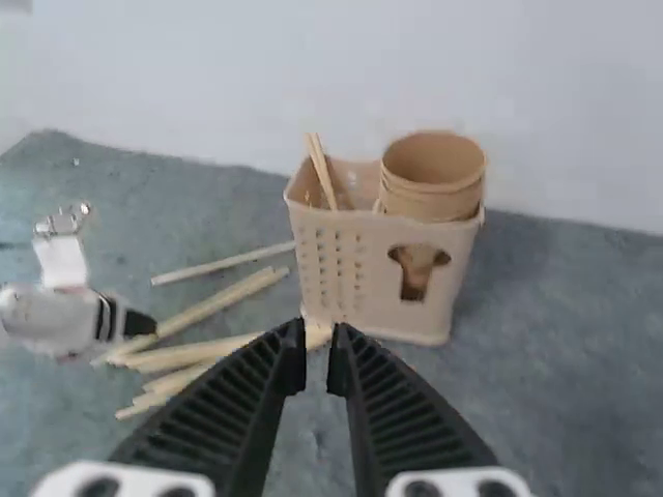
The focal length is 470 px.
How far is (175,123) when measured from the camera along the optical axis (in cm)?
67.8

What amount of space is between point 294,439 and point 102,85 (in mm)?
572

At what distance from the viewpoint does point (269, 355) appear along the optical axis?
0.369 ft

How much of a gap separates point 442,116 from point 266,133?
241 millimetres

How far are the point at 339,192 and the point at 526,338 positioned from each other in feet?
0.723

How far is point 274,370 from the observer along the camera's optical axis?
10.6 centimetres

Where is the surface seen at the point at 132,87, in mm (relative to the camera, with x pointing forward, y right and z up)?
(655, -292, 226)

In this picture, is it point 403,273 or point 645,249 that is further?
point 645,249

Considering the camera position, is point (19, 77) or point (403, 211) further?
point (19, 77)

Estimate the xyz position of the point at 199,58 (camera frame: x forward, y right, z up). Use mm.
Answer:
(583, -177, 237)

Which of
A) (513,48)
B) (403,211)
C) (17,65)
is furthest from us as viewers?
(17,65)

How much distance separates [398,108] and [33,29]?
514 mm

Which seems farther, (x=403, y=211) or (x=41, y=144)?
(x=41, y=144)

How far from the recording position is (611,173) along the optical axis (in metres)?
0.507

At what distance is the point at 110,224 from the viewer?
2.024 ft

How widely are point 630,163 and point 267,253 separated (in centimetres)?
40.6

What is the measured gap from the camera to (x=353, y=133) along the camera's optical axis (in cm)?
58.8

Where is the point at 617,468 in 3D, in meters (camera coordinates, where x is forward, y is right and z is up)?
(0.353, 0.209, -0.166)

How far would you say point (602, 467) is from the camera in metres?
0.355

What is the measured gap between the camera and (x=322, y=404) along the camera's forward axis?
0.411 meters

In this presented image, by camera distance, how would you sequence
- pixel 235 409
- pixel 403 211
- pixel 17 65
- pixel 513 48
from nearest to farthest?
1. pixel 235 409
2. pixel 403 211
3. pixel 513 48
4. pixel 17 65

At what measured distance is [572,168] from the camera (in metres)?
0.518

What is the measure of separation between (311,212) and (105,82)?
1.586ft
